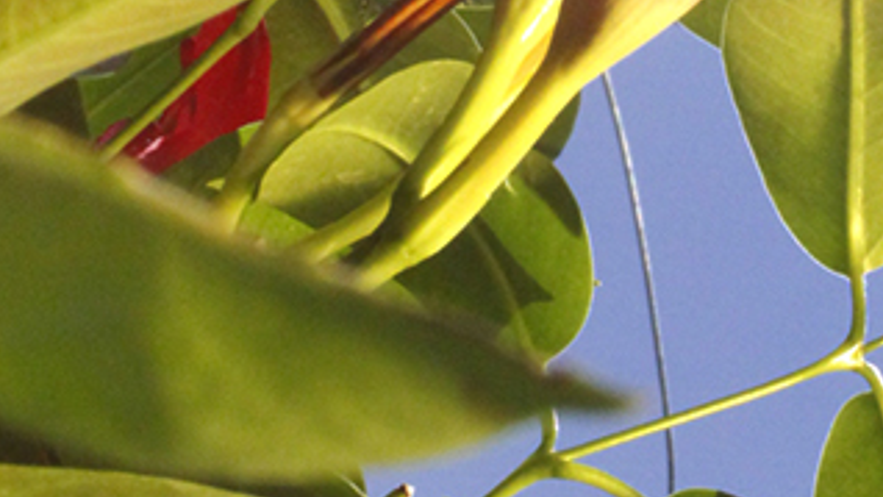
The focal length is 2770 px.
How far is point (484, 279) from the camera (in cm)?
26.6
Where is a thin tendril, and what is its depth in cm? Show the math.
Location: (645, 270)
Edge pixels: (606, 70), (673, 492)
Apparent size = √((673 - 606)² + (492 - 70)²) = 427 px
Real size ≈ 4.6 cm
Depth = focal length × real size / apparent size = 2770 × 4.6 / 427 = 29.8 cm
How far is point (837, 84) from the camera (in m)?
0.256
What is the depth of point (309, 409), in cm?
10.2
